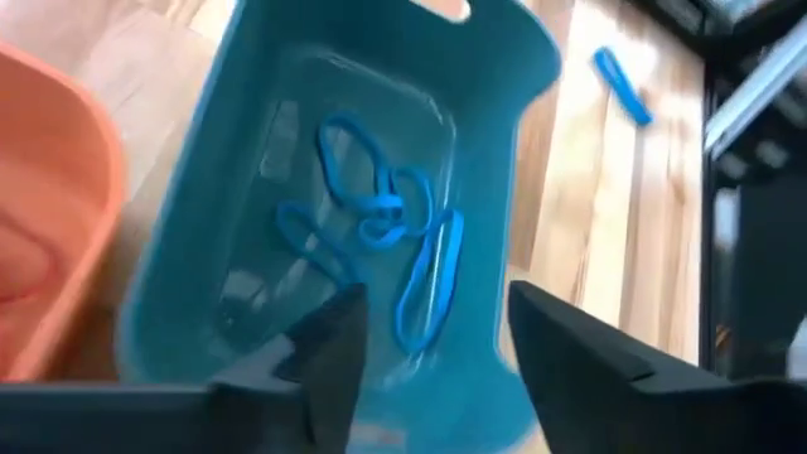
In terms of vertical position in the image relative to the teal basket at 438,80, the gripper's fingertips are further down.
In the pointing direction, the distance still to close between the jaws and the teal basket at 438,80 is 16.8cm.
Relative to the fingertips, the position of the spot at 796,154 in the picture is higher.
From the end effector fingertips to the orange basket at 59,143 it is 14.4cm.
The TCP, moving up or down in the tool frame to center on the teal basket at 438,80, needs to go 5.7cm up.
